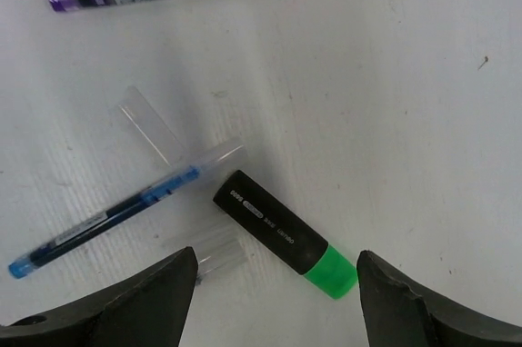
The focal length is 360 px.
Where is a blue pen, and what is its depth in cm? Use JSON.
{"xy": [225, 157], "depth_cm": 20.7}
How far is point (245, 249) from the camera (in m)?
0.22
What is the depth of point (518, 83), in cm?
24.7
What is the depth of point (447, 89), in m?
0.23
